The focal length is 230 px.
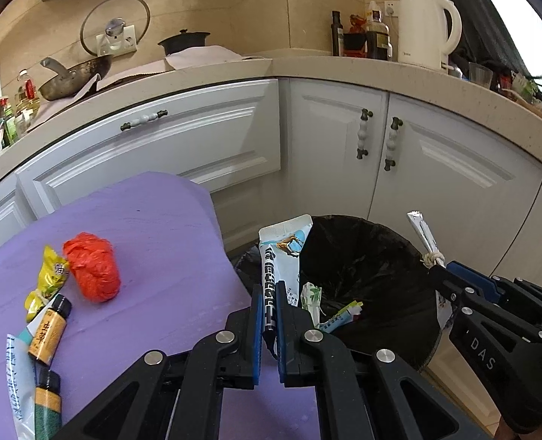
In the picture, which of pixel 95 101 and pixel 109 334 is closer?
pixel 109 334

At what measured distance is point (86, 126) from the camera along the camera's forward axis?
0.394m

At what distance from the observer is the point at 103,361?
0.109 metres

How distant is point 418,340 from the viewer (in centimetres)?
20.6

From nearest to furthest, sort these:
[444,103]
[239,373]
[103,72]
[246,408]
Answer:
[239,373]
[246,408]
[444,103]
[103,72]

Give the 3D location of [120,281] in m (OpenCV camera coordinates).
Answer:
(-0.128, 0.051, 0.162)

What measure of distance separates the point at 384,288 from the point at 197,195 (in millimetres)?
299

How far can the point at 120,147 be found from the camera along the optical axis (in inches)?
17.98

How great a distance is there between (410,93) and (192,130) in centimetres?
50.3

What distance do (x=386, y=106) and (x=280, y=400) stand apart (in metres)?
0.496

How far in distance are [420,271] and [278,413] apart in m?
0.260

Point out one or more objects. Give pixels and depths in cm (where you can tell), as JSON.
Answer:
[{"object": "purple table", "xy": [151, 236], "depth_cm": 21.6}, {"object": "yellow wrapper", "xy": [48, 278]}, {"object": "white sachet", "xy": [17, 377]}, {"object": "black-lined trash bin", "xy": [389, 282], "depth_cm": 30.2}, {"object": "crumpled red bag", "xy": [94, 267], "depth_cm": 13.6}]

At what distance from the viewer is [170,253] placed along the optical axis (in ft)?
0.640

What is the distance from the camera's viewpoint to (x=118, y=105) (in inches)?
16.65

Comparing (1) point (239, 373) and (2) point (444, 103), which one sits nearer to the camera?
(1) point (239, 373)

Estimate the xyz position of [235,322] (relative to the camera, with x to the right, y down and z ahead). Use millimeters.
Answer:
(-14, 41, 87)

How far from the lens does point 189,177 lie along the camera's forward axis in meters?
0.613

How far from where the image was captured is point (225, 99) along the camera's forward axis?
54.6 cm
